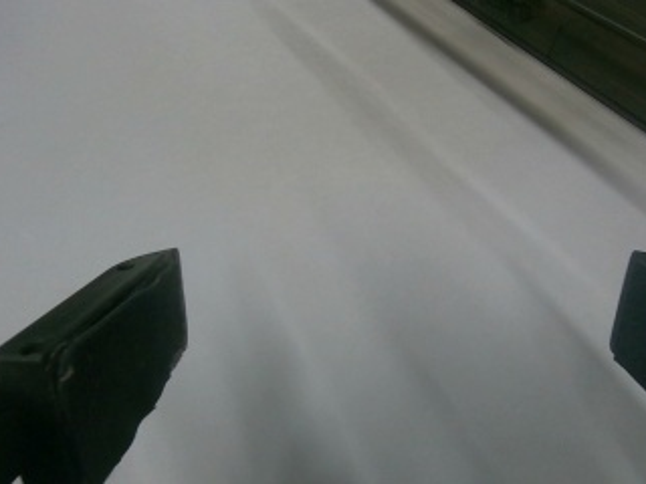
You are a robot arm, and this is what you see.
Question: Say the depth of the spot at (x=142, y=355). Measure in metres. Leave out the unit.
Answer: 0.074

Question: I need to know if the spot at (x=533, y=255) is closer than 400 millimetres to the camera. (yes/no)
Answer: Yes

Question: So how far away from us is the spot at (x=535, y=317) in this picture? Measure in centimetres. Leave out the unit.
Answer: 14.9

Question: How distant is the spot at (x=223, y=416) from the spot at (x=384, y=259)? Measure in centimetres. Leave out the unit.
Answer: 7.7

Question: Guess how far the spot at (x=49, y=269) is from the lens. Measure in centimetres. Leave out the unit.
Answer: 16.8

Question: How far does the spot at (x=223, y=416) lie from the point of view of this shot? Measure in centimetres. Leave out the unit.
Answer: 13.5

